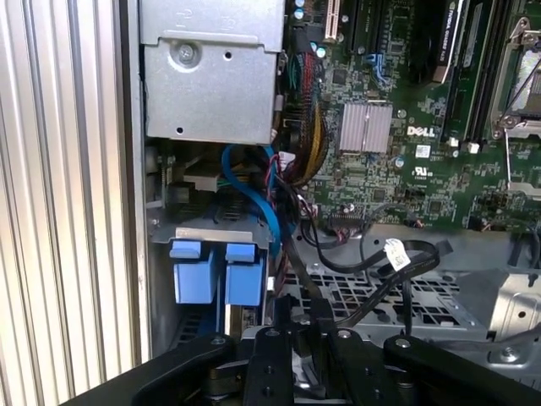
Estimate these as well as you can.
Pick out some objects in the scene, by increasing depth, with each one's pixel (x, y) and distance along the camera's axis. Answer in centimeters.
1. multicolored wire bundle: [305, 70]; 22.3 cm
2. black cable: [288, 245]; 23.3 cm
3. black cable: [293, 211]; 25.1 cm
4. black cable: [528, 336]; 25.9 cm
5. black cable: [407, 294]; 27.5 cm
6. silver heatsink: [365, 128]; 30.0 cm
7. green motherboard: [430, 165]; 31.7 cm
8. black cable: [372, 217]; 32.9 cm
9. black cable: [305, 227]; 33.6 cm
10. black cable: [374, 260]; 35.6 cm
11. corrugated metal panel: [67, 328]; 38.9 cm

